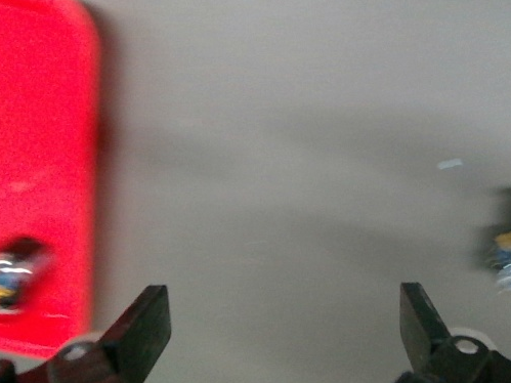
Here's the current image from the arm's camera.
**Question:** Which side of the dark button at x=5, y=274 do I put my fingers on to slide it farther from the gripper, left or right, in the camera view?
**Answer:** Right.

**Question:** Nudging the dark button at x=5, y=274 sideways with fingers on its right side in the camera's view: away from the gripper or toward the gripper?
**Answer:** Away from the gripper.

